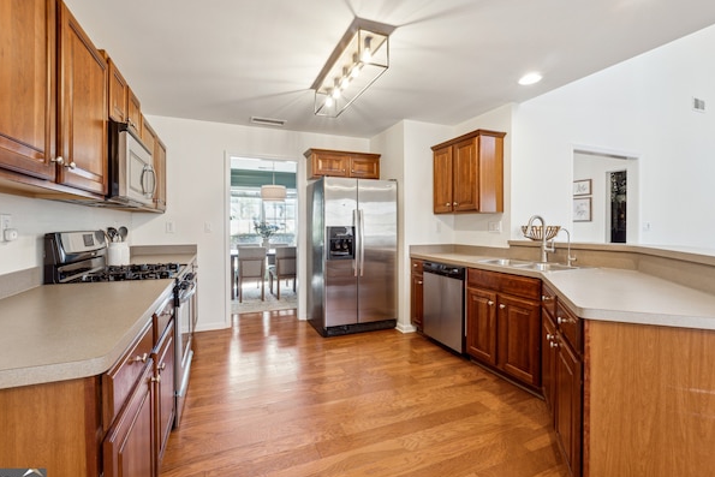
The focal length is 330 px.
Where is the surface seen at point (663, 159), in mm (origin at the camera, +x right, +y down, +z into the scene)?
(3670, -952, 3962)

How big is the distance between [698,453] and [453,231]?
2.98m

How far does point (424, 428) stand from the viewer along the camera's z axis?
6.47 ft

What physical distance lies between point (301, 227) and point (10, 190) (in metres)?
2.87

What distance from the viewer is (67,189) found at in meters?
1.29

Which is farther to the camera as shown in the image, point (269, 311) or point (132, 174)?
point (269, 311)

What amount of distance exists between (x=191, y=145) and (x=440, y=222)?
3.04 metres

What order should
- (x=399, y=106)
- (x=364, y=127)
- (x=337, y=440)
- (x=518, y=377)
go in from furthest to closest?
(x=364, y=127) > (x=399, y=106) > (x=518, y=377) > (x=337, y=440)

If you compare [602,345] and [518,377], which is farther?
[518,377]

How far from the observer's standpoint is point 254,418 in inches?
80.9

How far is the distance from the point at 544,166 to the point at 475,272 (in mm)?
1473

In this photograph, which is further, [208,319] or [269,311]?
[269,311]

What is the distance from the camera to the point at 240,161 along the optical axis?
6591mm

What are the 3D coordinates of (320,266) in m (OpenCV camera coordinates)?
(-0.42, 0.31, 3.69)

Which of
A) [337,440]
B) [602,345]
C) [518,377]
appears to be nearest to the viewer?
[602,345]

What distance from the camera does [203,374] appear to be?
265 centimetres

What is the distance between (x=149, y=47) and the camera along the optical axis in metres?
2.21

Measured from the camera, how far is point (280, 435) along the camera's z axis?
189 cm

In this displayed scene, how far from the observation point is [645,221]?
3.95 meters

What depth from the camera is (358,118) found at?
3690mm

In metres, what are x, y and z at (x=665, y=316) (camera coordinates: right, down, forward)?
(1.16, 0.30, 1.25)

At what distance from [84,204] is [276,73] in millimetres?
1684

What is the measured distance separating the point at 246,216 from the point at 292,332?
4.63 m
